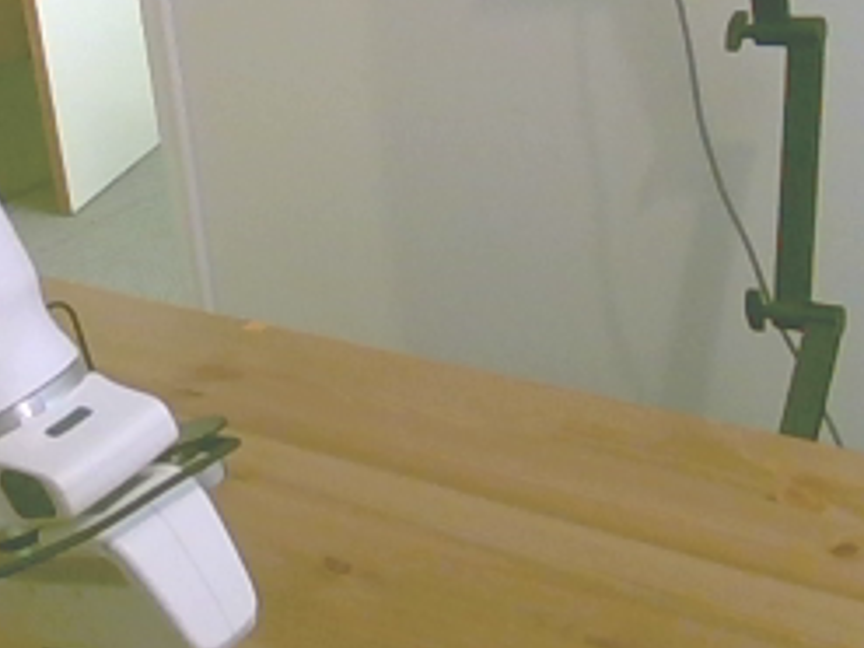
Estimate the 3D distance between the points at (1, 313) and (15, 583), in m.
0.150
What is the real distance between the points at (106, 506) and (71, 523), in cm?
1.8
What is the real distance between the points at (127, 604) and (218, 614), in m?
0.045
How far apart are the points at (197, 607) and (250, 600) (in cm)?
2.5
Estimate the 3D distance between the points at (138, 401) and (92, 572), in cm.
7.8
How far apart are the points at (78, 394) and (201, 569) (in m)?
0.097
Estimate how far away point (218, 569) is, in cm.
55.9
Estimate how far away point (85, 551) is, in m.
0.591
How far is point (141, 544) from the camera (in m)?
0.547
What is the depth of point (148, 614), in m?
0.566
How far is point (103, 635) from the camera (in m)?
0.606
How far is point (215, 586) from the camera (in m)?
0.556
